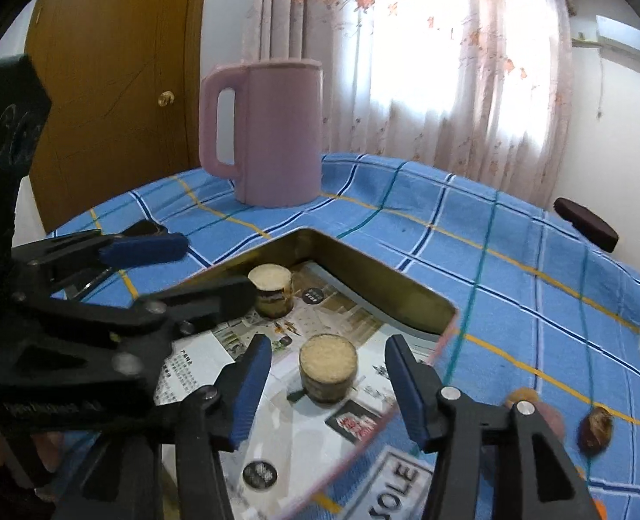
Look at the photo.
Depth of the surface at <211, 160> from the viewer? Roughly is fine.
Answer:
Around 330 millimetres
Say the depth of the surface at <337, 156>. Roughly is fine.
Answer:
Around 463 millimetres
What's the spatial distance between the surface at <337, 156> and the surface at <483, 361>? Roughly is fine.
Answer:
Around 408 millimetres
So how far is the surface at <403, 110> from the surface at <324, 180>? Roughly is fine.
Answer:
Around 873 millimetres
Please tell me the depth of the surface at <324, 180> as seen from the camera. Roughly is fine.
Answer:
Around 451 millimetres
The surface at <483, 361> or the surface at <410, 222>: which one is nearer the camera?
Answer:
The surface at <483, 361>
